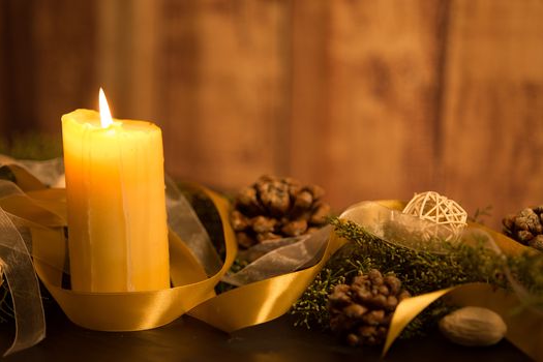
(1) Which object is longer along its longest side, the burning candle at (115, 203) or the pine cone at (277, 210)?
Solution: The burning candle is the larger one.
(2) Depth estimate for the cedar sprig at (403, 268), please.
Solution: 68.1 centimetres or so.
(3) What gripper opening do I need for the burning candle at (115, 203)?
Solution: Roughly 5.7 centimetres.
